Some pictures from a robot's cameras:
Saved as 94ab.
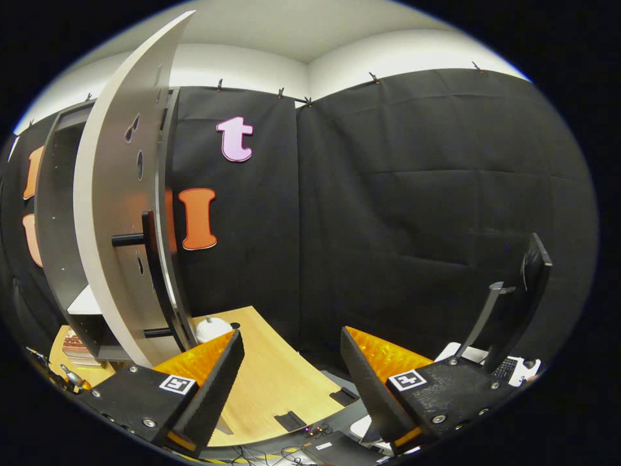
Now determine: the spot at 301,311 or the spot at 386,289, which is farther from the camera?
the spot at 301,311
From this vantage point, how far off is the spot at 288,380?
The depth is 50.6 centimeters.
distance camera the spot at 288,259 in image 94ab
That's 119.0 centimeters.
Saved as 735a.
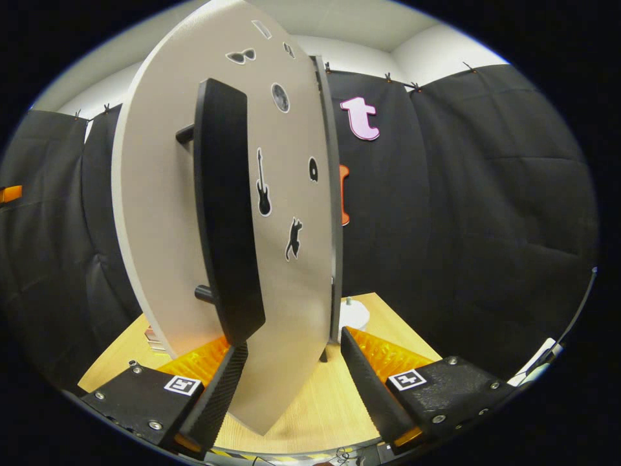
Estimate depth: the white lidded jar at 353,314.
About 58.9 centimeters from the camera.
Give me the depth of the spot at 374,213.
It's roughly 94.1 centimeters from the lens.
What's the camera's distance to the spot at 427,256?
104.9 centimeters.
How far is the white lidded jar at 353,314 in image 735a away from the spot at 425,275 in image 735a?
About 70.8 centimeters apart.
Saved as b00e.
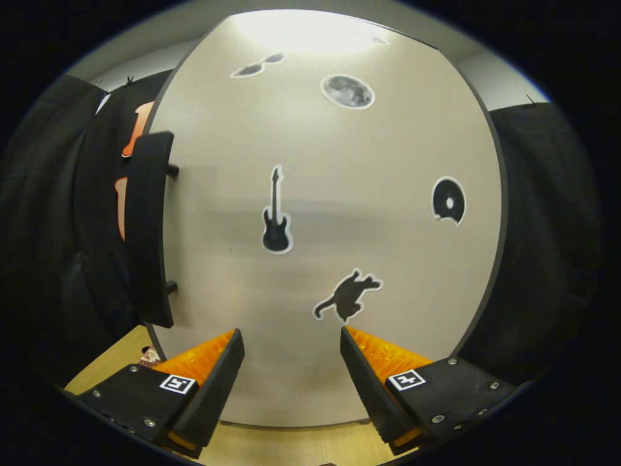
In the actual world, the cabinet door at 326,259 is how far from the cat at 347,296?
~3.7 centimeters
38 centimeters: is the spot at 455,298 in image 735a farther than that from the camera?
yes
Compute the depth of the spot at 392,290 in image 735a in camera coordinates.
That's 102.8 centimeters.
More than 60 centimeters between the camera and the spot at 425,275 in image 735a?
yes
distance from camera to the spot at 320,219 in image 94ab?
Around 110.3 centimeters.
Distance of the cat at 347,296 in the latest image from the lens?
The depth is 14.4 centimeters.
